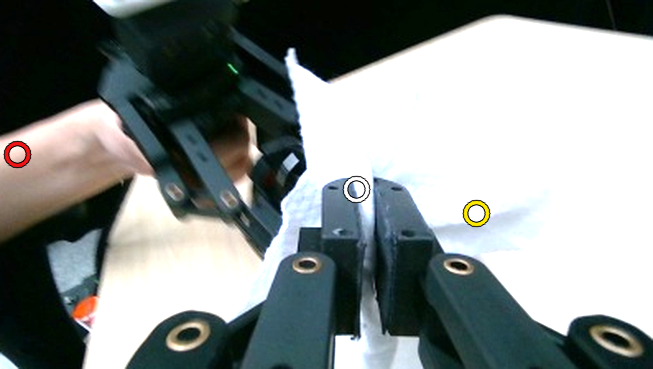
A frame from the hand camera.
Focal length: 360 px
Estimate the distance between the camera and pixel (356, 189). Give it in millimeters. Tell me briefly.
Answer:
97 millimetres from the camera.
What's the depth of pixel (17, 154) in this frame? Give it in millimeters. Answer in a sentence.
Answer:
It's roughly 252 millimetres from the lens.
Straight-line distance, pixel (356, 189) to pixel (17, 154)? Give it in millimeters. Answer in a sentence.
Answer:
It comes to 278 millimetres.
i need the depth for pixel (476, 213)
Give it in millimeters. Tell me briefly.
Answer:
Approximately 105 millimetres.
